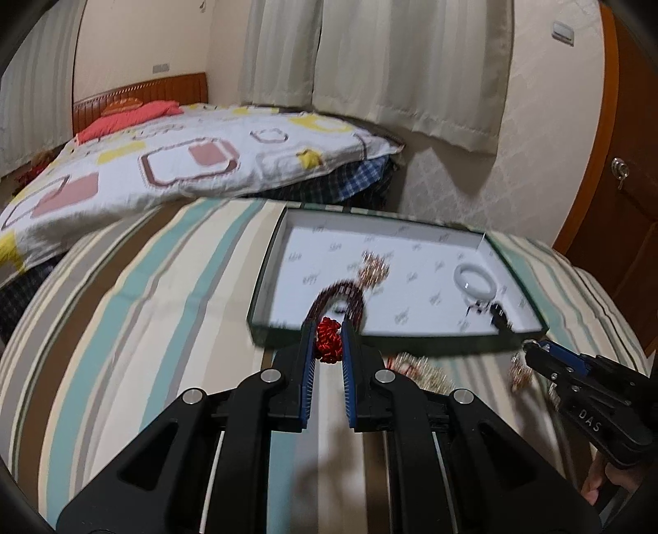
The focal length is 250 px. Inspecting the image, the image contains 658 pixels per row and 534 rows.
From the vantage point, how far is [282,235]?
33.7 cm

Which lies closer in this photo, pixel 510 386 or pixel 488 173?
pixel 510 386

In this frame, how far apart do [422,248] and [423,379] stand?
0.744ft

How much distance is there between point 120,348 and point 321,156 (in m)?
0.70

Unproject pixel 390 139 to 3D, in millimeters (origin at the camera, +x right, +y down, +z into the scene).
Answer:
(251, -510, 919)

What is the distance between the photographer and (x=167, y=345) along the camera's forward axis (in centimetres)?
19.1

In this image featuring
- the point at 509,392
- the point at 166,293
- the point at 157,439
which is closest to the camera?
the point at 157,439

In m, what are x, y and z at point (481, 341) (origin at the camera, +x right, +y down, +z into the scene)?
(0.148, 0.074, 0.205)

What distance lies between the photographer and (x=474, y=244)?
38.0 cm

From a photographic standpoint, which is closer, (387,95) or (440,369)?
(440,369)

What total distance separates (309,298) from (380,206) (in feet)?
3.05

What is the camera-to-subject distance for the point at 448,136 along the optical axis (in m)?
0.73

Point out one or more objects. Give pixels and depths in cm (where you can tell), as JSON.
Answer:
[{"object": "patterned quilt", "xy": [185, 161], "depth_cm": 51.5}, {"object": "dark bead string", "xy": [340, 291]}, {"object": "red knot", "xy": [330, 340], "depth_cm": 11.3}]

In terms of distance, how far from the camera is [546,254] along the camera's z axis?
0.44m

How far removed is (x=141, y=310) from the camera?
0.21 metres

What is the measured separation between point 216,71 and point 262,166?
2.08m

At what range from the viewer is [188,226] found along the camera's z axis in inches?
13.78

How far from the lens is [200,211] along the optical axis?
1.307ft
